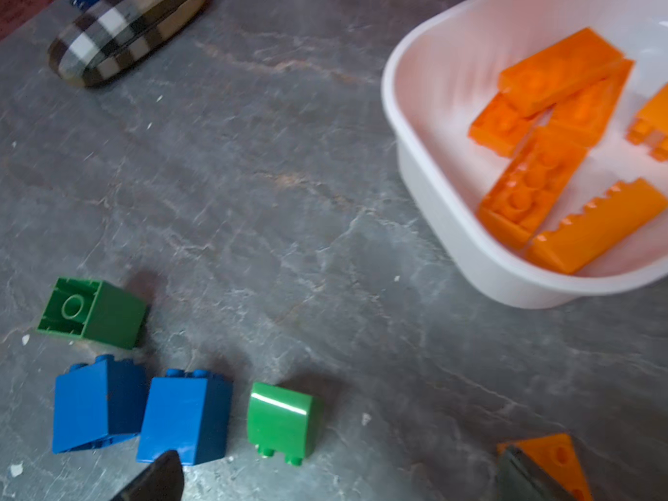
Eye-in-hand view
[request] To set a sponge in the opposite half of the image from the part of the checkered case at (121, 35), should the robot put it in the right or left half? Format: JSON
[reply] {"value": "right"}
[request] Which gripper side, right or left, should face away from the hollow-side-up green lego at (91, 313) for a sideways push, as the camera sees it? Format: JSON
[reply] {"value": "right"}
